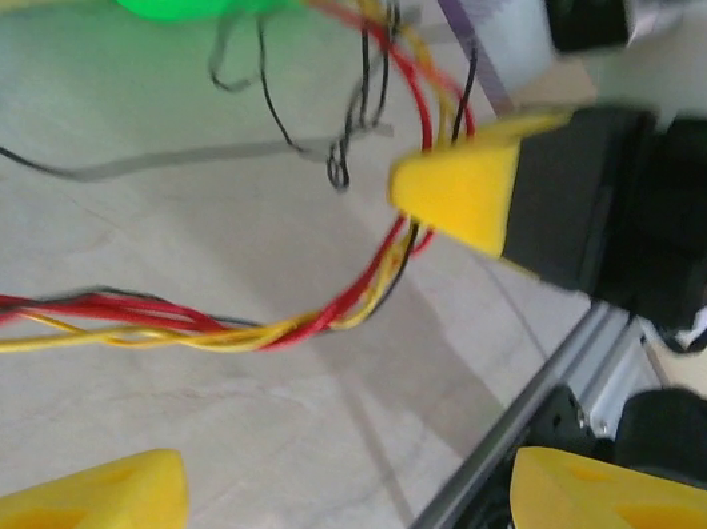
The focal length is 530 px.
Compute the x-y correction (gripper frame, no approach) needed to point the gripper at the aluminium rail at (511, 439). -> 0.133 m right; 0.225 m down
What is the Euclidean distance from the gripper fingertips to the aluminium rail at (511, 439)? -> 0.361 m
